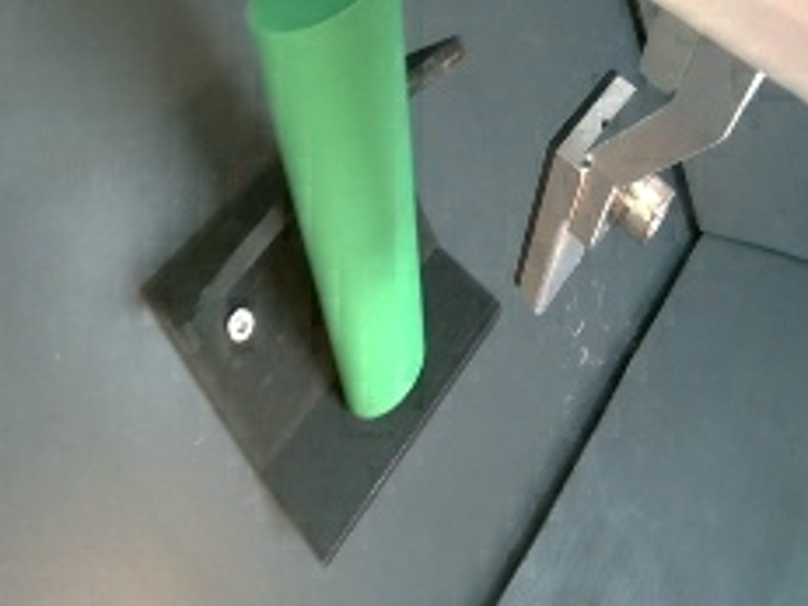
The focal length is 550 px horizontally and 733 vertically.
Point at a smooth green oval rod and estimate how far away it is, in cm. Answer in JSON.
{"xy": [327, 19], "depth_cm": 12.5}
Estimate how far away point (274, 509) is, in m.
0.244
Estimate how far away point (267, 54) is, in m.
0.130
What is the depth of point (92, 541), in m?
0.205
